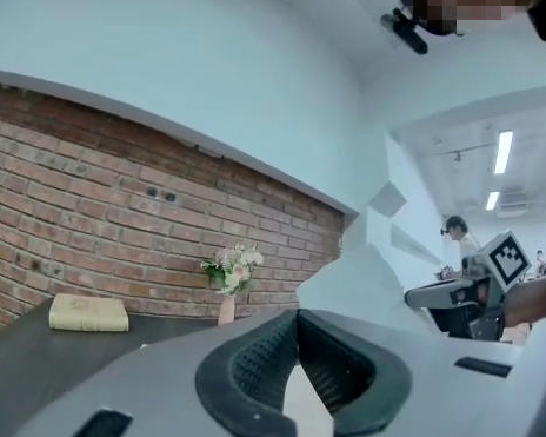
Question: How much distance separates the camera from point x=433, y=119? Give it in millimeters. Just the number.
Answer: 900

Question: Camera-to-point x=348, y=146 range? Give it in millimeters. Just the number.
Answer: 1163

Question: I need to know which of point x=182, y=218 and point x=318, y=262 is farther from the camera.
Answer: point x=318, y=262

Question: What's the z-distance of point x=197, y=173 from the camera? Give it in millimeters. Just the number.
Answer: 725

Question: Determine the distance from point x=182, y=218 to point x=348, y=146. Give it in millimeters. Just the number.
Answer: 1143

